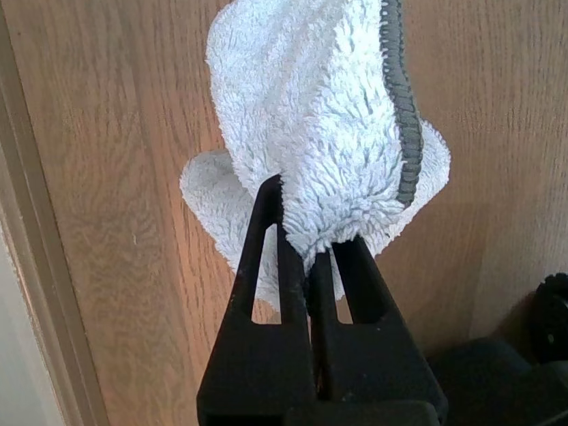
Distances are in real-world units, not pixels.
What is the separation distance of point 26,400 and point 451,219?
1.690ft

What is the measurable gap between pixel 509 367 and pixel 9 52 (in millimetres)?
596

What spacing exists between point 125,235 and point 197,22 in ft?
0.81

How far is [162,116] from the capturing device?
1.467 feet

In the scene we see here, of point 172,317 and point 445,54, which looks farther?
point 172,317

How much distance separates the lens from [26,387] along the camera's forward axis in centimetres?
47.0

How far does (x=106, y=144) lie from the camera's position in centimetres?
45.5

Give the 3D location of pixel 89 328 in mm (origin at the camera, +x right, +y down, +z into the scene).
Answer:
(-250, 149, 553)

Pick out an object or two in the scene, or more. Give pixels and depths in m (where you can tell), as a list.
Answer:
- cloth (314, 115)
- pale skirting strip (19, 218): 0.441 m

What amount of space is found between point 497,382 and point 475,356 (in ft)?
0.19

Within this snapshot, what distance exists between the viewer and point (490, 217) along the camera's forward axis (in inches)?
20.17

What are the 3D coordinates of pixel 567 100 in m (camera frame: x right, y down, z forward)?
(0.287, -0.114, 0.461)

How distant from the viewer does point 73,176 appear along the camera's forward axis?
467mm

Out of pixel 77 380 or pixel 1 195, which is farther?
pixel 77 380

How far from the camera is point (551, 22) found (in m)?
0.43

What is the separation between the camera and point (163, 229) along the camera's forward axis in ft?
1.64

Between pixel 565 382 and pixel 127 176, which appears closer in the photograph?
pixel 565 382

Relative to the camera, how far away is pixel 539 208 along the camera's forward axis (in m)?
0.51
